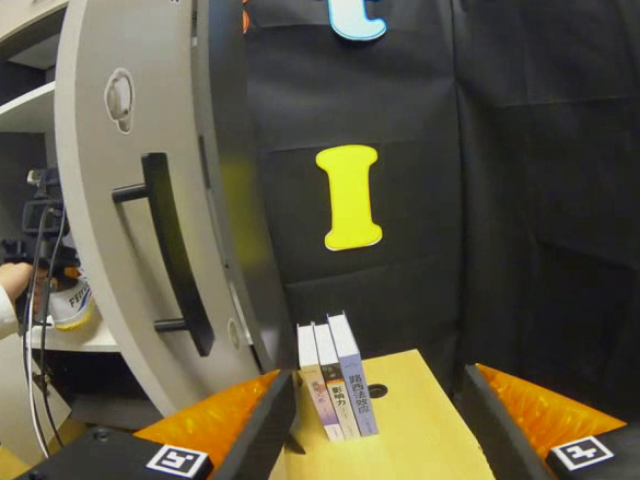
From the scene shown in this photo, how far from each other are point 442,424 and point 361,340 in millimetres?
560

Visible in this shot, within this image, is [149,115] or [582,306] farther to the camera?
[582,306]

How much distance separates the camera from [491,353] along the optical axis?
1.083 meters

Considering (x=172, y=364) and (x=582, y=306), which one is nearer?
(x=172, y=364)

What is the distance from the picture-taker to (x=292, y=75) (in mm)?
894

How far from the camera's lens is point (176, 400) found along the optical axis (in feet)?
0.677

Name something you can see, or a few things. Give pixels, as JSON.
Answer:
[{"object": "shoe", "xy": [72, 303]}]

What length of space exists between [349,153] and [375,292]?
1.652ft

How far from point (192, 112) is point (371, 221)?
29.65 inches

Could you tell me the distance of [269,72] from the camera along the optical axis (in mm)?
881

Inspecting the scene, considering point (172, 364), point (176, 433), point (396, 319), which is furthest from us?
point (396, 319)

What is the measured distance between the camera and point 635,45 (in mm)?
364

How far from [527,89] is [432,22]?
18.42 inches

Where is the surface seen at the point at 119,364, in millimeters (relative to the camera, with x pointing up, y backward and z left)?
(-334, -683, 481)

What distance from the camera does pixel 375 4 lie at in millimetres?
873

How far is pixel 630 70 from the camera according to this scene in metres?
0.403

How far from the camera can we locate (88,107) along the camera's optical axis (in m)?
0.152

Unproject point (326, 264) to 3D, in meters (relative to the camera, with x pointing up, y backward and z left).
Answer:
(-0.083, -1.055, -0.019)
